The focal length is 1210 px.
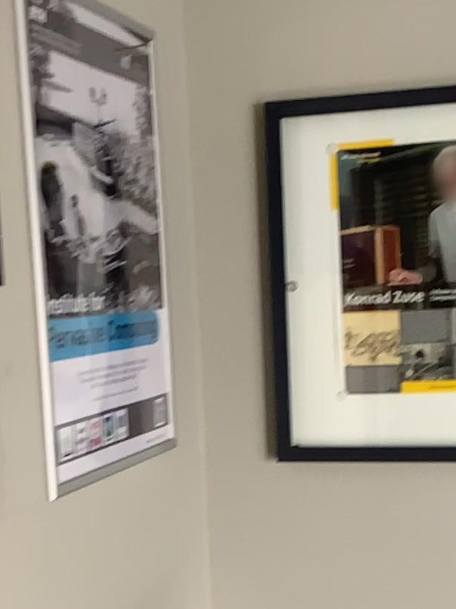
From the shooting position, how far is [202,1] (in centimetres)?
390

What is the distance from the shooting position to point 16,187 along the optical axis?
277 centimetres

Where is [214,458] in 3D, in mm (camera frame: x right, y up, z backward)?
(-46, -502, -3898)

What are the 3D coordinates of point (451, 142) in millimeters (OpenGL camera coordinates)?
(670, 481, -3685)

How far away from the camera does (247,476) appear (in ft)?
12.7

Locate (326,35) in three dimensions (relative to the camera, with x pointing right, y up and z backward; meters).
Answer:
(0.30, 0.81, -3.79)

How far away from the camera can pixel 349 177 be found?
3.78 m

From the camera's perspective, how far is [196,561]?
3.86 m

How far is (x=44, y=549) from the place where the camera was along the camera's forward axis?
2.83m

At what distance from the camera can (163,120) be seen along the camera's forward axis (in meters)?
3.90

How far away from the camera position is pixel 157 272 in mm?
3569

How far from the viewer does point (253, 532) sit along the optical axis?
3.90m
